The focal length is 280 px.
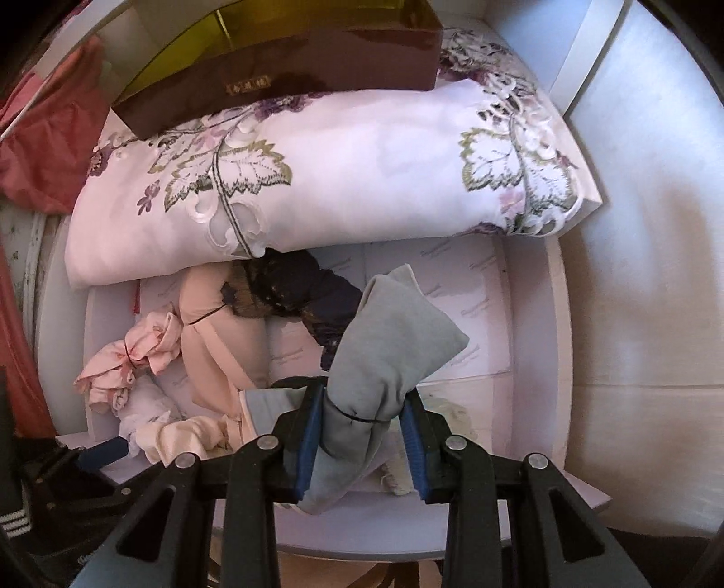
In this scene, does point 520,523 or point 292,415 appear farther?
point 292,415

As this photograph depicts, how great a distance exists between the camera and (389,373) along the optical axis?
0.324 feet

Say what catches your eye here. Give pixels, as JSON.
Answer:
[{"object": "brown box", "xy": [290, 68]}, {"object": "pale green cloth", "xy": [453, 416]}, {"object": "embroidered pillow", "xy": [362, 163]}]

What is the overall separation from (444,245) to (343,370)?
150 millimetres

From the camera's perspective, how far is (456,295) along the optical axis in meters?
0.205

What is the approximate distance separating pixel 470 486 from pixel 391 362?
0.054 meters

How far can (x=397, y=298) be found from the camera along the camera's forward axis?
10.7cm

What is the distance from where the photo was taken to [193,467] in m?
0.059

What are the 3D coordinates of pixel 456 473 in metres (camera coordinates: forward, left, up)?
(0.063, -0.026, -0.044)

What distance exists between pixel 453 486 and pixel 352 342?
6.3cm

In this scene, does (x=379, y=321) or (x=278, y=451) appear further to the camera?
(x=379, y=321)

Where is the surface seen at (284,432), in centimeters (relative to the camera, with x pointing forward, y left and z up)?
(8.0, 2.4, -3.9)

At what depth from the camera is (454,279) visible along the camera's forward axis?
207 mm

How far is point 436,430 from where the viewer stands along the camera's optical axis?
8.2 centimetres

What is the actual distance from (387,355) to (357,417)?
2.6cm

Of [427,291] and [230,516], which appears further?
[427,291]

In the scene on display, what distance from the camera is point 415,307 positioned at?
106 millimetres

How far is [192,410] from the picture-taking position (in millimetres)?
216
